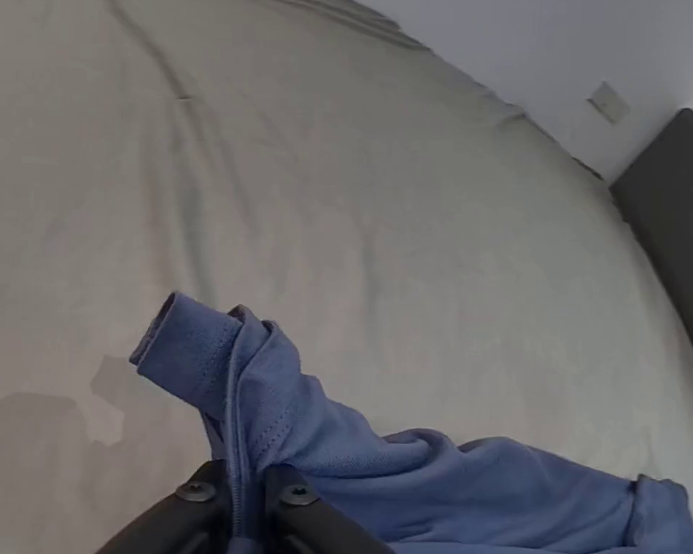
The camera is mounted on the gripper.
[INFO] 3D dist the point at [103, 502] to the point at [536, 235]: 66.7 centimeters
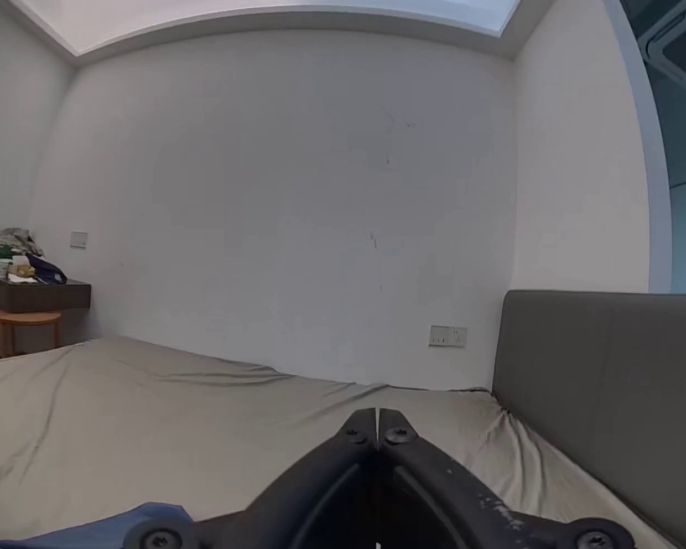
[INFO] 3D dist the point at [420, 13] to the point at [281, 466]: 204.7 centimeters
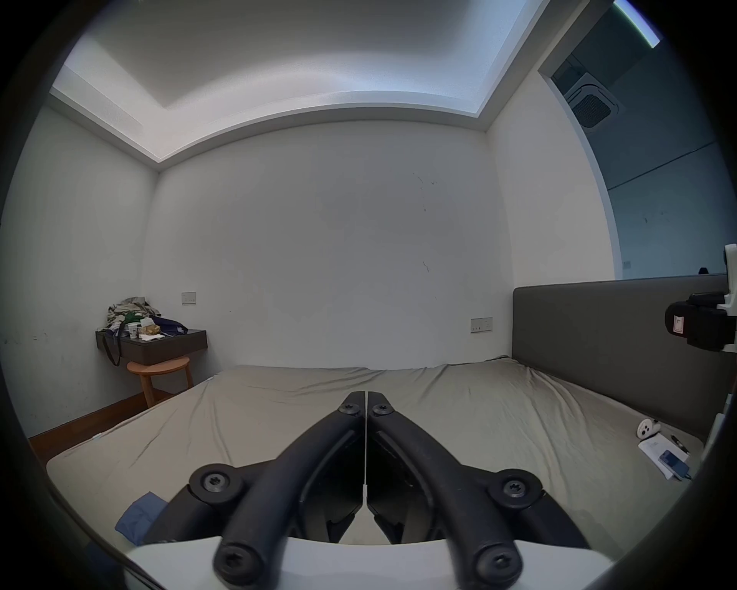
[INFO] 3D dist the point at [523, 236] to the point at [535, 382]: 93.9 centimeters
